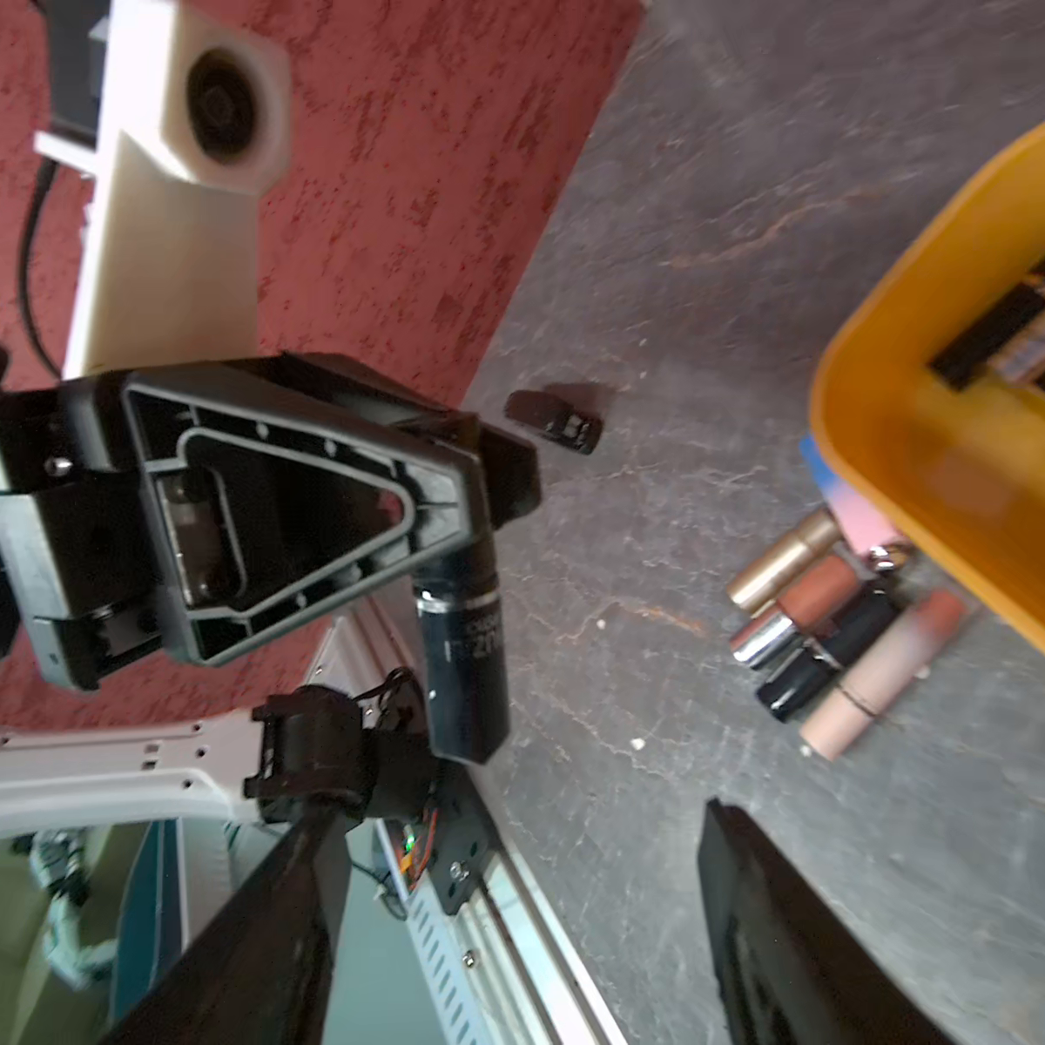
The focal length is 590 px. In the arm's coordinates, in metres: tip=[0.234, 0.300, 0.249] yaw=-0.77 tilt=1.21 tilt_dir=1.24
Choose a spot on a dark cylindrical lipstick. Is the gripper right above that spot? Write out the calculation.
Dark cylindrical lipstick: at (465, 661)
Going straight down, the gripper lands at: (975, 876)
Offset right in the picture ≈ -0.026 m
Offset up in the picture ≈ 0.035 m
Picture right, in the arm's axes = (cos(yaw), sin(yaw)) = (cos(-0.77), sin(-0.77)) = (0.718, -0.696)
Picture up, in the arm's axes = (-sin(yaw), cos(yaw)) = (0.696, 0.718)
Move = offset right · picture right + offset up · picture up = -0.026 · (0.718, -0.696) + 0.035 · (0.696, 0.718) = (0.006, 0.043) m
Goal = tip + move = (0.234, 0.300) + (0.006, 0.043) = (0.240, 0.343) m
Length of the move = √(0.006² + 0.043²) = 0.043 m
Lined up (within 0.02 m)? 0.043 ≥ 0.02, so no
